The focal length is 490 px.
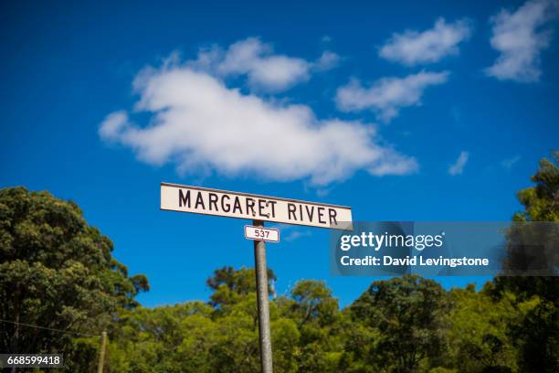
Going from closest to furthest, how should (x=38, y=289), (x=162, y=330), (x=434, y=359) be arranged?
(x=38, y=289) < (x=434, y=359) < (x=162, y=330)

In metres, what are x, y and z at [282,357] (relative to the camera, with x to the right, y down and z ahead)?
(0.21, 11.42, 32.69)

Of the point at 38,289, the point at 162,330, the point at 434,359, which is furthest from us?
the point at 162,330

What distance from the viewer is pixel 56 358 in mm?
27641

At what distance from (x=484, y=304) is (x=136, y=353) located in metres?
25.1

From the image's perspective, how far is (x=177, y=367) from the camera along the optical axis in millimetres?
32875

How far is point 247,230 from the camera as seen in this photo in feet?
15.9

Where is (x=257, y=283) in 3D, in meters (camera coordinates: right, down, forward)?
(-0.21, 0.90, 4.52)

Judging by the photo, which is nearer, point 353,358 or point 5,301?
point 5,301

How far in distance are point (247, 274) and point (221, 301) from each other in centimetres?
368

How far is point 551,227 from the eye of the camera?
17625mm

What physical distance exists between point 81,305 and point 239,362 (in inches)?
425

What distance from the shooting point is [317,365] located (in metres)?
34.3

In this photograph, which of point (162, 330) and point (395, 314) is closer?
point (395, 314)

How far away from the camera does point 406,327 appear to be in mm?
32062

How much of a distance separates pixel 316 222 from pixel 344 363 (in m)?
30.6

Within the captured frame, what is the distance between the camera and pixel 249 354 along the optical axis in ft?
106

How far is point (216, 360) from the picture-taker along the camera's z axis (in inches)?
1272

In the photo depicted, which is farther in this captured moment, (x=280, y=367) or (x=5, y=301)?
(x=280, y=367)

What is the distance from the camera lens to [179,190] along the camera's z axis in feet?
15.9

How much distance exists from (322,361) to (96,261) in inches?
658

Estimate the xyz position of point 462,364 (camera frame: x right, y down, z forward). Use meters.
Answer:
(10.71, 10.39, 28.67)

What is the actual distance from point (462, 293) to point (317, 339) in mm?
18120
